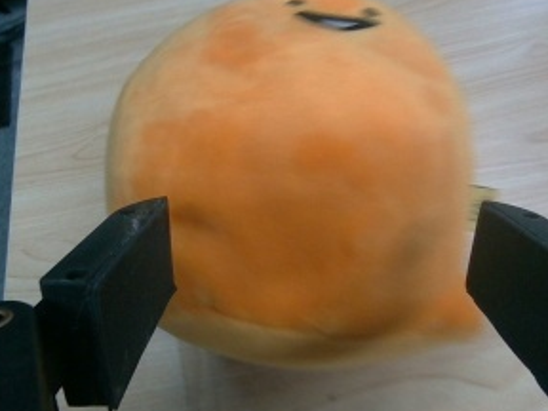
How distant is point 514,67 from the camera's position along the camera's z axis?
0.243 metres

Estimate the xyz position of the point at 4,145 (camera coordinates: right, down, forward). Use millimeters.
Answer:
(-664, -148, 1031)

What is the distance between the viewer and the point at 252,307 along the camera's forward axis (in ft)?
0.431

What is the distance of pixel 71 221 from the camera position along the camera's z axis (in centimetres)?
21.6

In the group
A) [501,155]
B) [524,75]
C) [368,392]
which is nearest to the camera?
[368,392]

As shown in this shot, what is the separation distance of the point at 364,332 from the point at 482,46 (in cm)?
20.8

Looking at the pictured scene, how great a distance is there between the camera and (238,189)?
0.415 ft

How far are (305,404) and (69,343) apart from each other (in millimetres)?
123

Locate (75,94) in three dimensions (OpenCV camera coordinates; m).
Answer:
(-0.123, -0.069, 0.260)

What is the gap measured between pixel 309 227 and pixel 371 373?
0.257ft

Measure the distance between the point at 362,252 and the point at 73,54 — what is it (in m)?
0.247

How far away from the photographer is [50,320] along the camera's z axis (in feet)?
0.217

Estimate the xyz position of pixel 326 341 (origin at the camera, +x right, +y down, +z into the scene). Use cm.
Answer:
(1.7, 4.4, 13.2)

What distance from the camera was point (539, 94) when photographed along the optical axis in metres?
0.231

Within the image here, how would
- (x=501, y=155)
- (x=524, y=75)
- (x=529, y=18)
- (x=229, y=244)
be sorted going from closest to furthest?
(x=229, y=244) < (x=501, y=155) < (x=524, y=75) < (x=529, y=18)

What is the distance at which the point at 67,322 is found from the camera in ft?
0.216

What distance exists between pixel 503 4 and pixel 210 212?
265 millimetres

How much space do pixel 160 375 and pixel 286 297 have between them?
81 millimetres

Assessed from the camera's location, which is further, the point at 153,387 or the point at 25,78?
the point at 25,78

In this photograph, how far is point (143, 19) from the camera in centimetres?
28.9

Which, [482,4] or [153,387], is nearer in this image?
[153,387]

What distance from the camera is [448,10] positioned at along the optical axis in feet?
0.887
